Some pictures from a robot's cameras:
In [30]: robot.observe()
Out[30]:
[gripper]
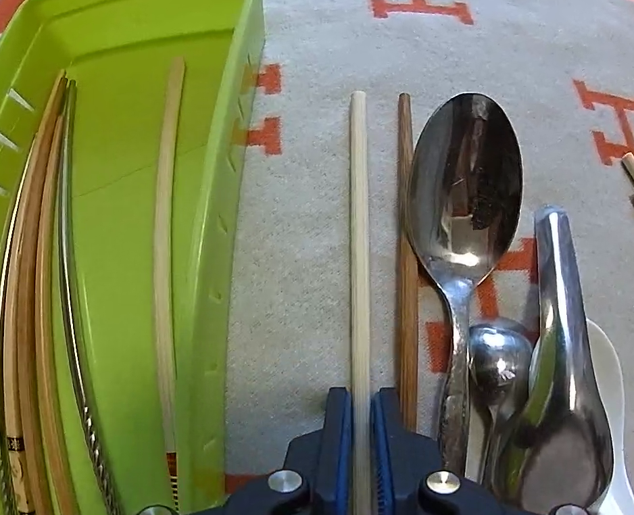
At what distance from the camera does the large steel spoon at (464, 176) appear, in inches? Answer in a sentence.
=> The distance from the camera to the large steel spoon at (464, 176) is 4.7 in.
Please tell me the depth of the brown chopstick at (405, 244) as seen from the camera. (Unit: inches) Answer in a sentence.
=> Looking through the camera, the brown chopstick at (405, 244) is about 5.2 in away.
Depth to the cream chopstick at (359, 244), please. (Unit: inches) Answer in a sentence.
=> Measured from the camera, the cream chopstick at (359, 244) is 5.3 in away.
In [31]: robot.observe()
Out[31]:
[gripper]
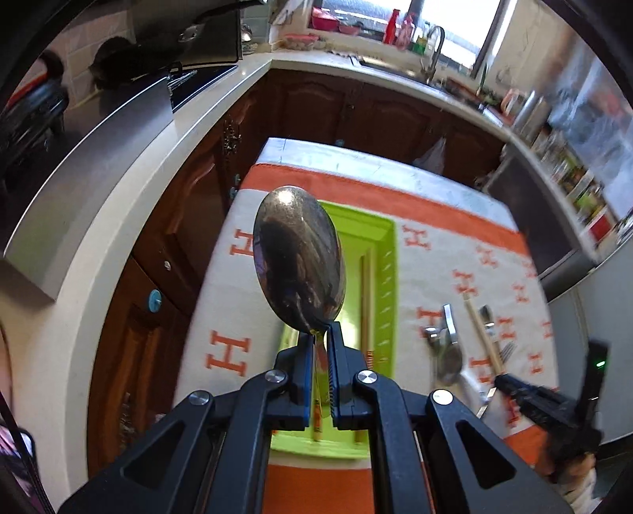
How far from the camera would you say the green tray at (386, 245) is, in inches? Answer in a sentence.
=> The green tray at (386, 245) appears at a camera distance of 13.1 in.
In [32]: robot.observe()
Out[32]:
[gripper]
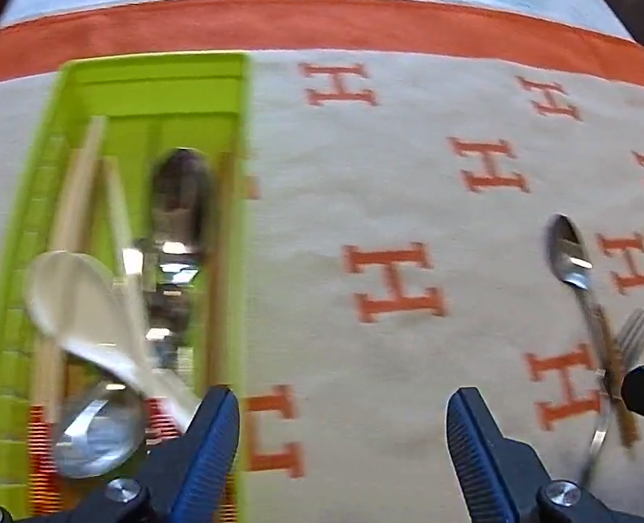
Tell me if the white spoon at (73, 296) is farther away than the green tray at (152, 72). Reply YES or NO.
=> NO
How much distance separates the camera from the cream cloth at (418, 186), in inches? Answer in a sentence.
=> Relative to the camera, the cream cloth at (418, 186) sits at a depth of 11.3 in.
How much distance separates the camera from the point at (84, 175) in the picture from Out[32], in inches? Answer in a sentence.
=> Looking through the camera, the point at (84, 175) in the picture from Out[32] is about 9.9 in away.
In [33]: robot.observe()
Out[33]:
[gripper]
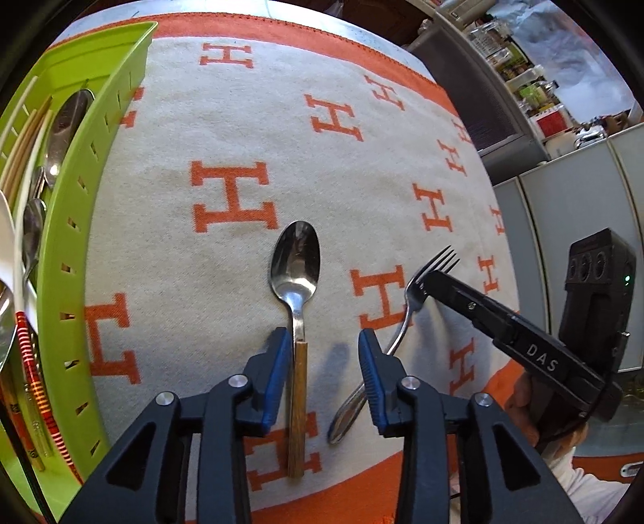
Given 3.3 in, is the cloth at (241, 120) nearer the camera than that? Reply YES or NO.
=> NO
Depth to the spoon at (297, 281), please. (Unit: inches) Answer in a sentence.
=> The depth of the spoon at (297, 281) is 5.2 in.
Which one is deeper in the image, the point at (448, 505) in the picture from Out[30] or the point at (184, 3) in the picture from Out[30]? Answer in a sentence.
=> Between the point at (448, 505) in the picture from Out[30] and the point at (184, 3) in the picture from Out[30], the one that lies farther from the camera is the point at (184, 3) in the picture from Out[30].
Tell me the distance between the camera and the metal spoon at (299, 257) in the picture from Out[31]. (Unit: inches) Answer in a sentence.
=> The depth of the metal spoon at (299, 257) in the picture from Out[31] is 3.5 in.
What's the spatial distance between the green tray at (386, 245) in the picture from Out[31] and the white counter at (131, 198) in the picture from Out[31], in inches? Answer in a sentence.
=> Going straight from the green tray at (386, 245) in the picture from Out[31] to the white counter at (131, 198) in the picture from Out[31] covers 13.4 in.
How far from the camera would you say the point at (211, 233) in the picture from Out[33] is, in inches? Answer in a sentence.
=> The estimated depth of the point at (211, 233) in the picture from Out[33] from the camera is 4.7 in.
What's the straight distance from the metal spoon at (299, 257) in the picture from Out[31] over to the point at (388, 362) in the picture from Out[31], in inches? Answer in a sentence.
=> Between the metal spoon at (299, 257) in the picture from Out[31] and the point at (388, 362) in the picture from Out[31], the distance is 7.7 in.
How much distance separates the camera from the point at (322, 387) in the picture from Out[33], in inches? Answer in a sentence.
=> From the lens, the point at (322, 387) in the picture from Out[33] is about 5.2 in away.
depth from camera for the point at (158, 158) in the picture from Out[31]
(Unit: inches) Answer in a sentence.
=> From the look of it, the point at (158, 158) in the picture from Out[31] is 10.2 in from the camera.
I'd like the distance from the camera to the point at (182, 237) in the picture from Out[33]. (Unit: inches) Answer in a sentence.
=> From the look of it, the point at (182, 237) in the picture from Out[33] is 4.4 in from the camera.
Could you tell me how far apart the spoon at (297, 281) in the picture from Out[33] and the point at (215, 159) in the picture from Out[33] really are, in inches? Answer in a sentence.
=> Measured point to point, the spoon at (297, 281) in the picture from Out[33] and the point at (215, 159) in the picture from Out[33] are 3.4 in apart.
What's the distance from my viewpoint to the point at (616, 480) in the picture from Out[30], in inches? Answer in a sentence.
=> From where the picture was taken, the point at (616, 480) in the picture from Out[30] is about 3.8 in away.
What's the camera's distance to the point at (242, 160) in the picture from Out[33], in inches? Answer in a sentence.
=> Relative to the camera, the point at (242, 160) in the picture from Out[33] sits at a depth of 5.2 in.
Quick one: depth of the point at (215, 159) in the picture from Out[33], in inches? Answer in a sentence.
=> Looking through the camera, the point at (215, 159) in the picture from Out[33] is about 4.9 in away.
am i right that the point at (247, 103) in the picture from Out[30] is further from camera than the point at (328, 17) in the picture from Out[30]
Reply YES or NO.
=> NO
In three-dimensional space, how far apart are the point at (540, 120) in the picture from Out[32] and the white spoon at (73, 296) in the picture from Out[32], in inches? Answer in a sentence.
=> The straight-line distance between the point at (540, 120) in the picture from Out[32] and the white spoon at (73, 296) in the picture from Out[32] is 13.1 in.
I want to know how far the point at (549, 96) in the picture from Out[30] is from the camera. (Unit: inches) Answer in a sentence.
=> The camera sees the point at (549, 96) in the picture from Out[30] at a depth of 5.8 in.
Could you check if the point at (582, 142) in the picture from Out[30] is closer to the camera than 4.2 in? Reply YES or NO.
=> NO
